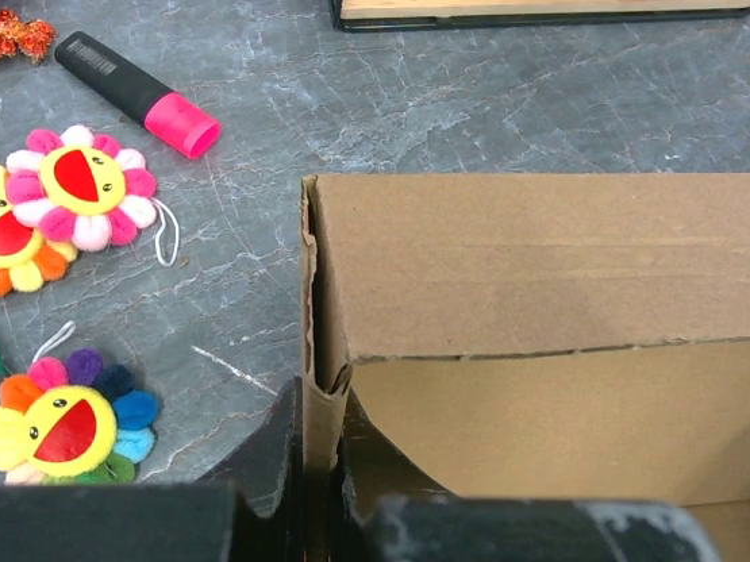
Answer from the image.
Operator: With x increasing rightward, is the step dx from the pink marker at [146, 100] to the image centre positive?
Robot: yes
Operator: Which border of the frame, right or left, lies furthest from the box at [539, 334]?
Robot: left
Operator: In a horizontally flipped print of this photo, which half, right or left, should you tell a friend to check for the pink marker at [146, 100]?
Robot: right
